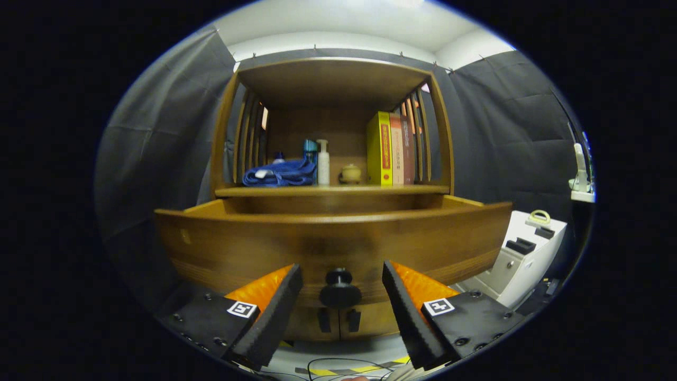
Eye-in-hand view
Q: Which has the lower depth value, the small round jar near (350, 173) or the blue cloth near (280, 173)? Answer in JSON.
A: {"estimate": "blue cloth"}
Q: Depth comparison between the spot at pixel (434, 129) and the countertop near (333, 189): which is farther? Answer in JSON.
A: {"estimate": "spot at pixel (434, 129)"}
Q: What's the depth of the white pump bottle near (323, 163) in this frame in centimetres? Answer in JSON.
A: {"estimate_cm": 65.1}
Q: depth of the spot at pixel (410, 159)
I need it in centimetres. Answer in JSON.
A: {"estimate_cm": 54.0}
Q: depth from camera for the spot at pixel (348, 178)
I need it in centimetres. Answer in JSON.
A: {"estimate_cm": 63.5}
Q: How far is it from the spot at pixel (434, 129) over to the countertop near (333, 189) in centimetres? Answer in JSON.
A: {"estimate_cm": 107.2}
